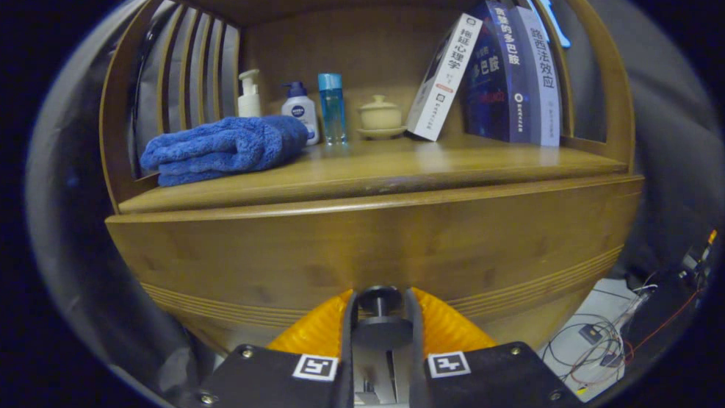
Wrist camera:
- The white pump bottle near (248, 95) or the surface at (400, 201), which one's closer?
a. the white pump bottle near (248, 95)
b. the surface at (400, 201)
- b
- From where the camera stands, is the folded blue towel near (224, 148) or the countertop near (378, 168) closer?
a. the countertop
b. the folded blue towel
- a
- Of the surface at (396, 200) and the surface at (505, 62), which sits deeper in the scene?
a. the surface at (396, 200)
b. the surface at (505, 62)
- b
